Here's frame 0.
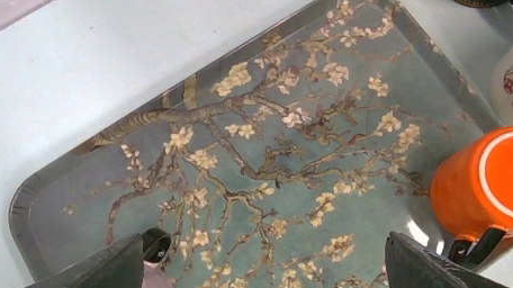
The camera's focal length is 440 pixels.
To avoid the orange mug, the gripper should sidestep left.
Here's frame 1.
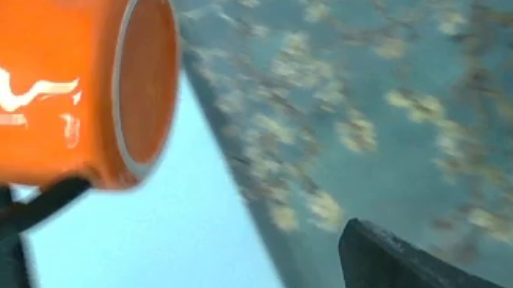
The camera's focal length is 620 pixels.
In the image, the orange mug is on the left.
